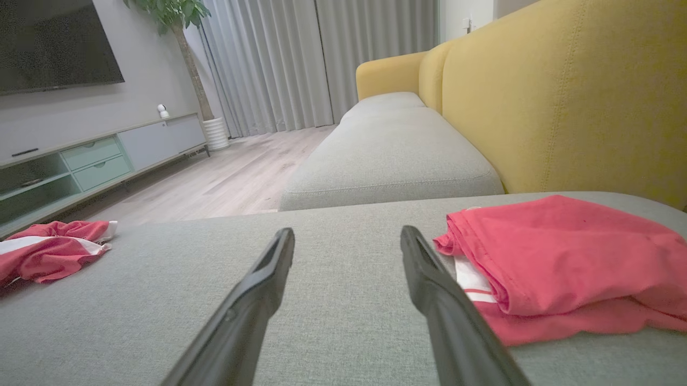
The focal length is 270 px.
Need depth of the low TV cabinet at (97, 156) from the camera. Report lengths in m. No need to be exact.
1.9 m.
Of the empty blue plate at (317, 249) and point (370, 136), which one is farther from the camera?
I can't spot any empty blue plate.
What's the range from the camera to point (366, 17) in m? No need to be exact.
3.1 m.
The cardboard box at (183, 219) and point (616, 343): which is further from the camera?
I don't see a cardboard box.
